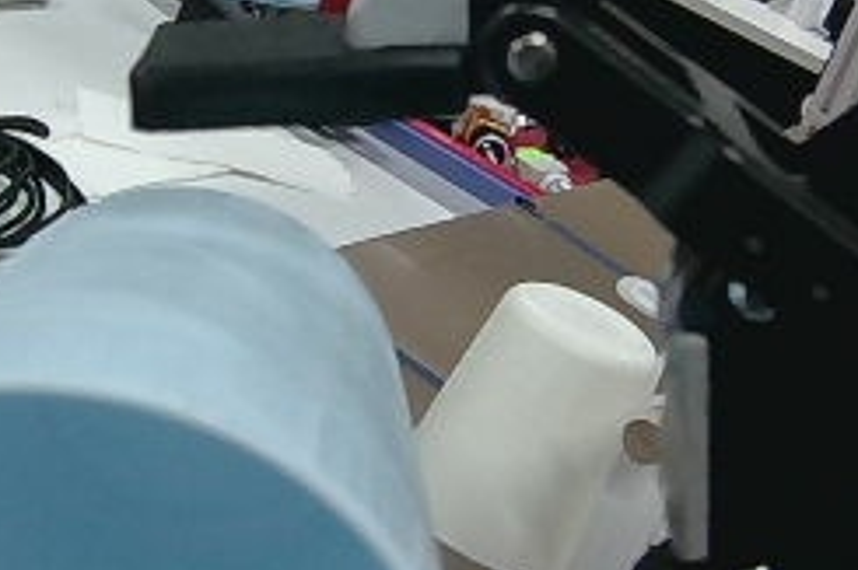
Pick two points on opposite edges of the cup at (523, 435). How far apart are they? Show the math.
Real span: about 9.7 cm
Endpoints: (465, 552), (592, 299)
Span in pixels = sqrt((592 - 465)^2 + (552 - 299)^2) = 283 px
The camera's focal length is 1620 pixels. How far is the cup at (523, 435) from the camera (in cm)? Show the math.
Depth = focal length * real span / span in pixels = 1620 * 9.7 / 283 = 55.5 cm
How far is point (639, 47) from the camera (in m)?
0.175
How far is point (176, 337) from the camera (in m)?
0.171
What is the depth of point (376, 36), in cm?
17.4
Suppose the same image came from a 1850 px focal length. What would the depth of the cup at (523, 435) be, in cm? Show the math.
Depth = focal length * real span / span in pixels = 1850 * 9.7 / 283 = 63.4 cm
